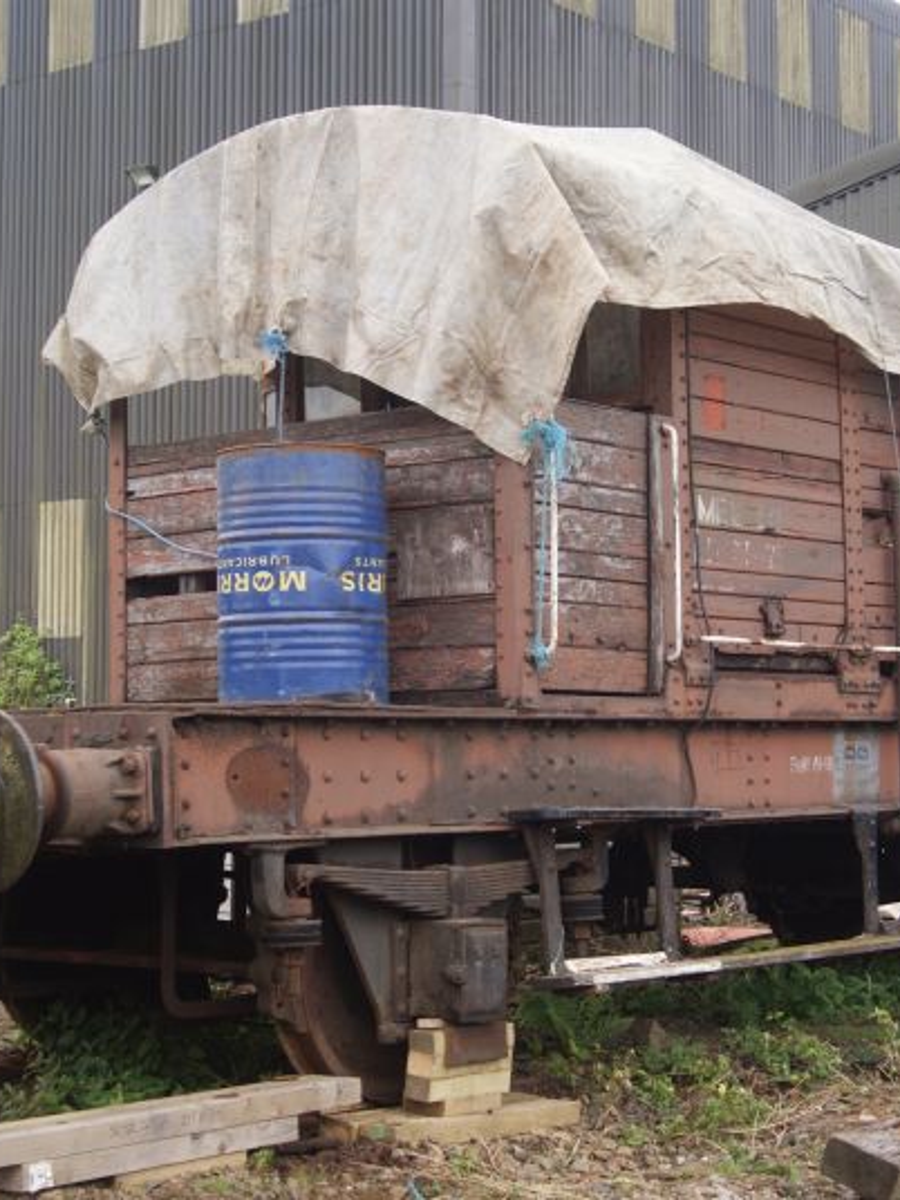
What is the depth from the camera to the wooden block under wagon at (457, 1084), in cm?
680.1
